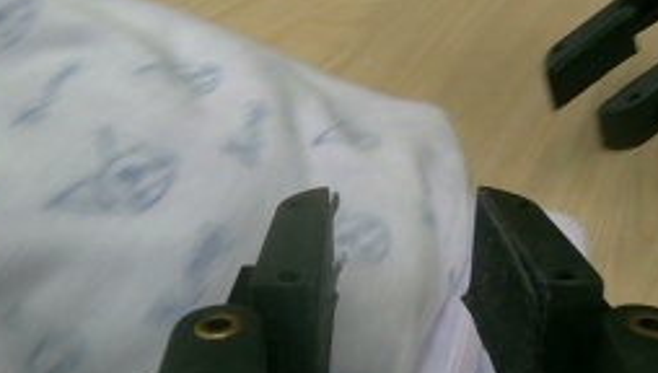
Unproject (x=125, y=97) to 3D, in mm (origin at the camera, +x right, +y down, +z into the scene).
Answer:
(-67, -30, 189)

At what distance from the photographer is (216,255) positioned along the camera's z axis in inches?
6.38

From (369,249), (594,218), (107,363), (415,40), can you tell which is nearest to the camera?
(107,363)

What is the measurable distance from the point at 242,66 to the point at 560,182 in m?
0.144

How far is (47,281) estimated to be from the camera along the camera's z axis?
0.491 ft

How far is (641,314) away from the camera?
0.070 m

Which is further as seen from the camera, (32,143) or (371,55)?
(371,55)

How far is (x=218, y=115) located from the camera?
0.619 ft

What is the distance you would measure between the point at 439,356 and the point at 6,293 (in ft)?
0.389

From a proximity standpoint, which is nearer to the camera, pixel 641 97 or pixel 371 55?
pixel 641 97

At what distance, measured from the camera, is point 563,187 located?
239 millimetres

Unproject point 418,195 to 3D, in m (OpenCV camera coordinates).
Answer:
(0.030, 0.003, 0.185)

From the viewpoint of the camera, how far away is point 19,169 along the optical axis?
6.74 inches

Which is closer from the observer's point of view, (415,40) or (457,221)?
(457,221)

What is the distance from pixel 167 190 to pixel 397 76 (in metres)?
0.139

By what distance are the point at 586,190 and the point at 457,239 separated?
0.088 meters

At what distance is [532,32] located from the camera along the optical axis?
319mm

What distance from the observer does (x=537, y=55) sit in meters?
0.304

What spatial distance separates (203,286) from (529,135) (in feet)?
0.562

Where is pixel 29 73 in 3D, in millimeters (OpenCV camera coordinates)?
(-102, -39, 195)

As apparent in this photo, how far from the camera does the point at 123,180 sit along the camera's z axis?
0.561ft

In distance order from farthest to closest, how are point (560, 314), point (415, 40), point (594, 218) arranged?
1. point (415, 40)
2. point (594, 218)
3. point (560, 314)

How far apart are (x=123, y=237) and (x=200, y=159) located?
0.109 ft
